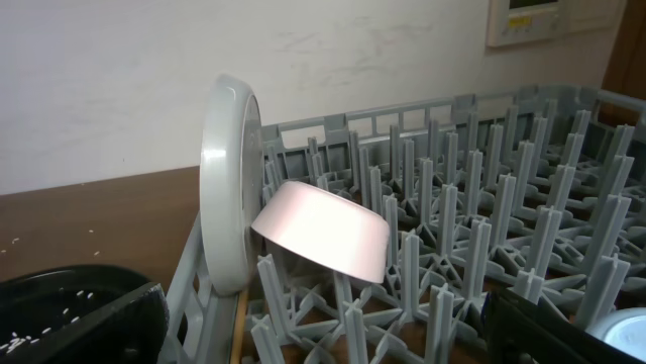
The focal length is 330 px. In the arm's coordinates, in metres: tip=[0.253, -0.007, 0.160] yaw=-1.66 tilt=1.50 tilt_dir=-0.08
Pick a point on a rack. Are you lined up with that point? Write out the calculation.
Rack: at (550, 243)
Going straight down, the gripper lands: below the image
Offset right in the image: about 0.170 m
Offset up in the image: about 0.138 m
Image right, in the arm's axes = (cos(yaw), sin(yaw)) = (cos(-1.66), sin(-1.66)) = (-0.089, -0.996)
Image up, in the arm's axes = (-sin(yaw), cos(yaw)) = (0.996, -0.089)
Move = offset right * image right + offset up * image up = 0.170 * (-0.089, -0.996) + 0.138 * (0.996, -0.089) = (0.122, -0.182) m
Goal = tip + move = (0.253, -0.007) + (0.122, -0.182) = (0.375, -0.189) m
Length of the move = sqrt(0.122^2 + (-0.182)^2) = 0.219 m
Lined up (within 0.02 m)? 0.219 >= 0.02, so no
